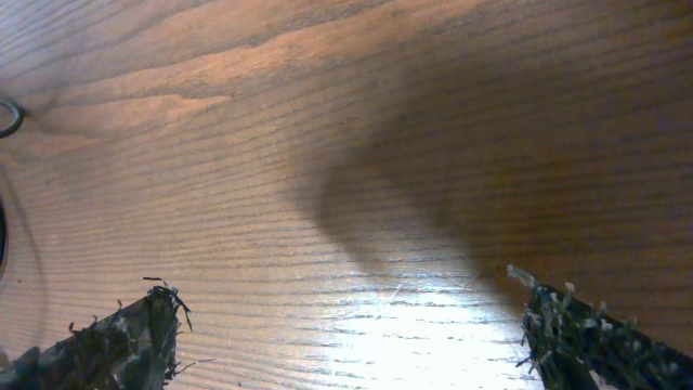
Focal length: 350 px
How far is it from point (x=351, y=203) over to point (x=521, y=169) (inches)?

2.3 inches.

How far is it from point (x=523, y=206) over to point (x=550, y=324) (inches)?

1.6 inches.

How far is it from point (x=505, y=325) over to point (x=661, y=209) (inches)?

2.1 inches.

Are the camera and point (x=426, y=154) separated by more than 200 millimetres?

Nope.

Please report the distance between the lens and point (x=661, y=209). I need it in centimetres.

9.4 centimetres.

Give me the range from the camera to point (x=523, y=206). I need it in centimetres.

10.8 centimetres.

